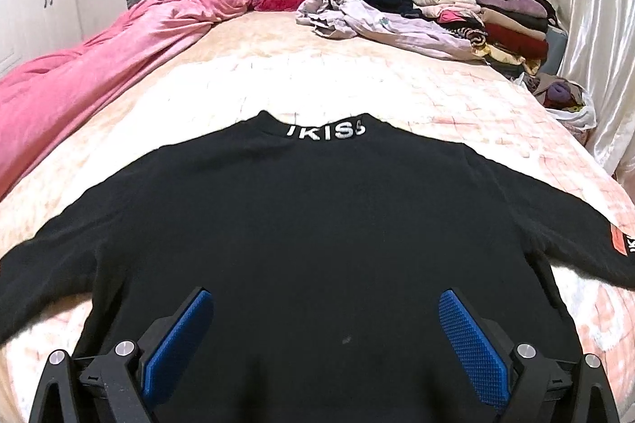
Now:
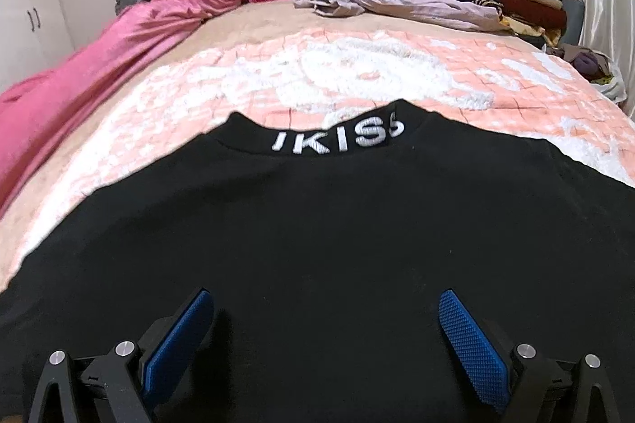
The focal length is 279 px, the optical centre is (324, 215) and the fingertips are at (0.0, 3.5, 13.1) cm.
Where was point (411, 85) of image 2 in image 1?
[379, 103]
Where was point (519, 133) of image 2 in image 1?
[447, 139]
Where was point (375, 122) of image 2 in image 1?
[347, 125]
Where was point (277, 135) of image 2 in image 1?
[289, 127]
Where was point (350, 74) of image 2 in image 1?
[337, 92]
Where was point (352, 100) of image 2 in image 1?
[336, 111]
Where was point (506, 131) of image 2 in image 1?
[437, 137]
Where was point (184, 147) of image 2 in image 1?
[227, 128]
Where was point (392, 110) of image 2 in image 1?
[359, 118]
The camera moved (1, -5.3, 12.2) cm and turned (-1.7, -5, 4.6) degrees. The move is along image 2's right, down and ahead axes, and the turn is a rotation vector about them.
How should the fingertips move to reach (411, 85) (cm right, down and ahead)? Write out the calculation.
Same point in image 1: (379, 103)
Lens distortion: too large to triangulate
Depth ≈ 26.3 cm
Right of the camera ≈ 9.2 cm
Down from the camera ≈ -13.8 cm
Offset = (right, down, depth) − fingertips = (9.2, -13.8, 26.3) − (0.0, 3.5, 13.1) = (9.2, -17.3, 13.2) cm
If I closed now, would that point be between the fingertips? no
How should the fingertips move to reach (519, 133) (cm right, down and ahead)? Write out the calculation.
Same point in image 1: (447, 139)
Lens distortion: too large to triangulate
Depth ≈ 20.2 cm
Right of the camera ≈ 17.9 cm
Down from the camera ≈ -7.6 cm
Offset = (right, down, depth) − fingertips = (17.9, -7.6, 20.2) − (0.0, 3.5, 13.1) = (17.9, -11.1, 7.1) cm
If I closed now, would that point be between the fingertips? no
